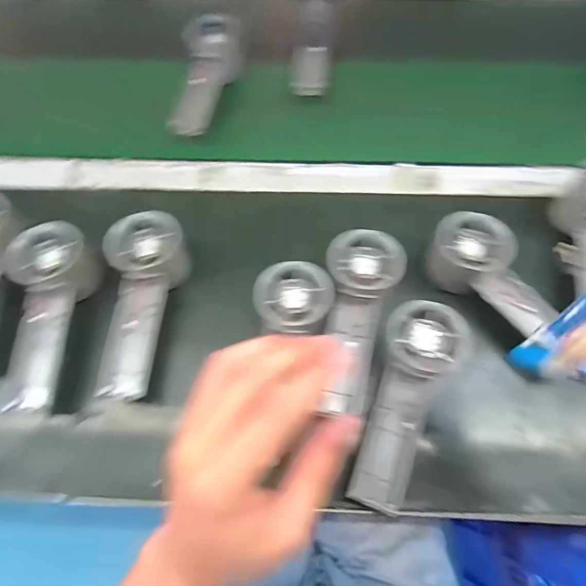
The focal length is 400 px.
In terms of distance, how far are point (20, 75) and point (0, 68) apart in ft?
0.079

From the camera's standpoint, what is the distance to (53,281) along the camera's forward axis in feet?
1.126

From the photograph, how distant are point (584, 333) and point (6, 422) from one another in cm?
39.5

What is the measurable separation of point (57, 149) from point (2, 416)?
0.505 meters

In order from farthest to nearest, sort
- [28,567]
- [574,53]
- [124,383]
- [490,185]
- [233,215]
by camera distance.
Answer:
1. [28,567]
2. [574,53]
3. [233,215]
4. [490,185]
5. [124,383]

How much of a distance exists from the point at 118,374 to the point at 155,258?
10.3 cm

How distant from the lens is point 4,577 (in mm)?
1094

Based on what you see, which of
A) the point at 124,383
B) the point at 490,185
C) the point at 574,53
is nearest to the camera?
the point at 124,383

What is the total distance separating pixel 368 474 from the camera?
0.305 m

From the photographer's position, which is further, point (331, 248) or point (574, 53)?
point (574, 53)

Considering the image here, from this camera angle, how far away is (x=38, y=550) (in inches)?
45.16

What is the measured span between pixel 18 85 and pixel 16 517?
1.137 metres

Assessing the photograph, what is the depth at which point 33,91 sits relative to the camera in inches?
24.04

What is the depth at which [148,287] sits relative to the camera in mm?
355

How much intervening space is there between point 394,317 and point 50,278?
0.291m

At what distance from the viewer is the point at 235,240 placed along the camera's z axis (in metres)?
0.502

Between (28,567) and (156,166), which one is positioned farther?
(28,567)

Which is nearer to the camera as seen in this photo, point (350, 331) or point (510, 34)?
point (350, 331)

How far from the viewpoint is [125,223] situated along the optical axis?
1.156 ft

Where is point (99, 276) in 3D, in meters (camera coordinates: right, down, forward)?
(-0.190, -0.016, 0.392)

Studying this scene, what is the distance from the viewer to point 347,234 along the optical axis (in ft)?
1.150

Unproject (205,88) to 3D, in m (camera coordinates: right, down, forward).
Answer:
(-0.098, -0.230, 0.447)

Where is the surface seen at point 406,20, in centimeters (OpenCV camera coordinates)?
(17.5, -42.1, 61.5)
